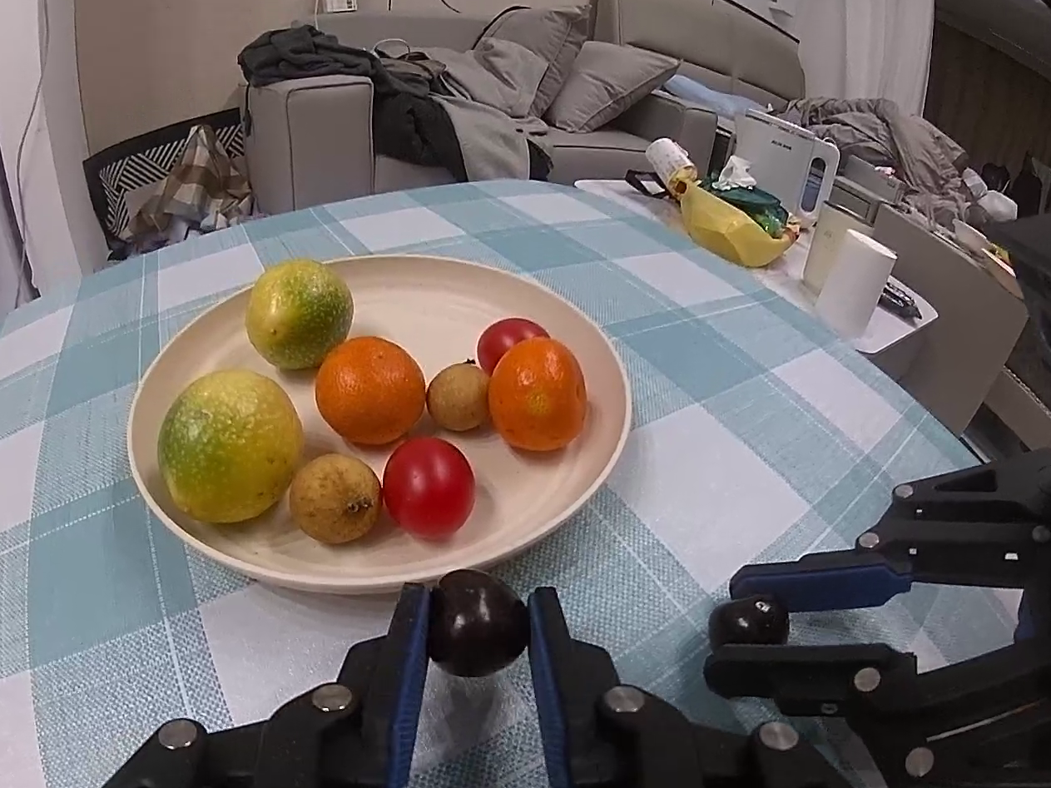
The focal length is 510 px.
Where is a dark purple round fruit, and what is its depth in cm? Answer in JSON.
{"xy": [476, 626], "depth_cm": 10.9}
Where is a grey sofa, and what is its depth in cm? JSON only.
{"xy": [600, 156], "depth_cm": 114.8}
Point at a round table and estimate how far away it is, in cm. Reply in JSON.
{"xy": [701, 462], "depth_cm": 20.2}
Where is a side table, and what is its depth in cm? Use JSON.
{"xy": [882, 320], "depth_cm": 56.2}
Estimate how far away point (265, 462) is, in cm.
14.2
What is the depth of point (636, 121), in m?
1.34
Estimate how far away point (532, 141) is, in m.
1.05
